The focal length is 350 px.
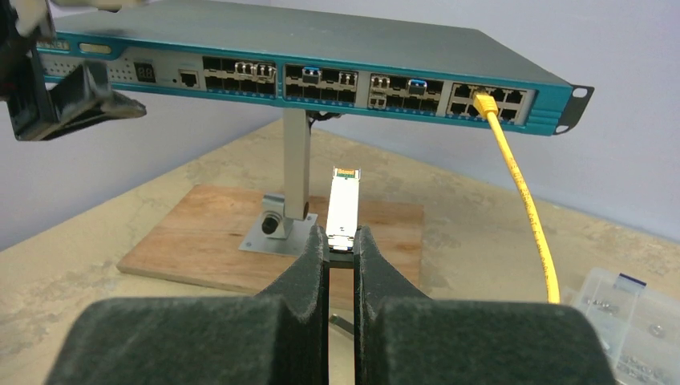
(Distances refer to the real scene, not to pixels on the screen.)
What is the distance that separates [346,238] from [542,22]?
21.88 inches

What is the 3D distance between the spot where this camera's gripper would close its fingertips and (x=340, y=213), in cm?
2.0

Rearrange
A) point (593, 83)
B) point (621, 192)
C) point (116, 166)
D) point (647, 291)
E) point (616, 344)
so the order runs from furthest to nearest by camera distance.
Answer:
point (116, 166)
point (621, 192)
point (593, 83)
point (647, 291)
point (616, 344)

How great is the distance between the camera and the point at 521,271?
0.48m

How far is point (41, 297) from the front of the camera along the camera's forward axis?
0.48 metres

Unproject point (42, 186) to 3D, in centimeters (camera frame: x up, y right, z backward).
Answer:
(1.9, -52.9, -59.8)

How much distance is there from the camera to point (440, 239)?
540 millimetres

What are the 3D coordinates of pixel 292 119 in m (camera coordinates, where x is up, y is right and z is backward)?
(0.095, -0.066, -0.422)

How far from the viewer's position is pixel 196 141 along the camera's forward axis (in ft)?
2.64

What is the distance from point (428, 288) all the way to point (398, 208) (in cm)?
16.1

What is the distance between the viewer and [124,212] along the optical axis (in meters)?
0.63

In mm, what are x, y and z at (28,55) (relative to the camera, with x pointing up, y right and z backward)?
(80, -181, -196)

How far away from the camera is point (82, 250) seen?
1.826ft

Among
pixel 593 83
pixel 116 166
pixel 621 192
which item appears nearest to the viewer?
pixel 593 83

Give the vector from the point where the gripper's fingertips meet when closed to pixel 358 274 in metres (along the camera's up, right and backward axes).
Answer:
(0.004, 0.005, 0.050)

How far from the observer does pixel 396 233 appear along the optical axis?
53.9 centimetres

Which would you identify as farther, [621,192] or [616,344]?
[621,192]

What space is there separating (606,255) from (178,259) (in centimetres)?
62.6

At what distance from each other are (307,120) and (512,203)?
395 millimetres

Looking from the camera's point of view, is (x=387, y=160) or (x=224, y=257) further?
(x=387, y=160)

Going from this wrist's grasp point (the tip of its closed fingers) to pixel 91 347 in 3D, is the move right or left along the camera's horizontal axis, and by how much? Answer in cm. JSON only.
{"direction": "left", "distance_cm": 2.2}

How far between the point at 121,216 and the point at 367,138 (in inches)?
20.67

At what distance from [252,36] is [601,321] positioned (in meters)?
0.46

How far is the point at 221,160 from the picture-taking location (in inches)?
30.53

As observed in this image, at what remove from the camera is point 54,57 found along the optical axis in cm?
27.6

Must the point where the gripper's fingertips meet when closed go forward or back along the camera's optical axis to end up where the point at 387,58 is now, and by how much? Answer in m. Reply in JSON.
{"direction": "forward", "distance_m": 0.139}

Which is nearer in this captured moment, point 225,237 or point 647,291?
point 647,291
